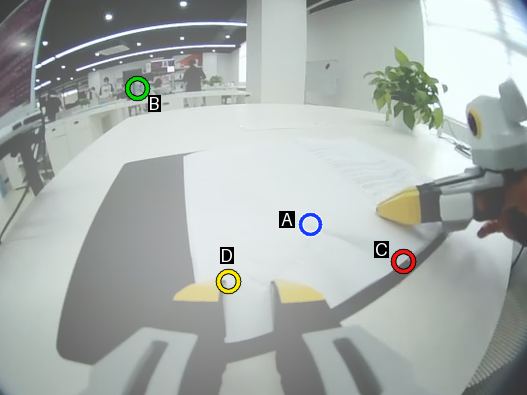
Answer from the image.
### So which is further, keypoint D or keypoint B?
I'd go with keypoint B.

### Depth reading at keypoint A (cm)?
About 17.3 cm.

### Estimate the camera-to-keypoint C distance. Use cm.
It's 13.1 cm away.

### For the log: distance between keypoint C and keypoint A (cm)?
About 8.9 cm.

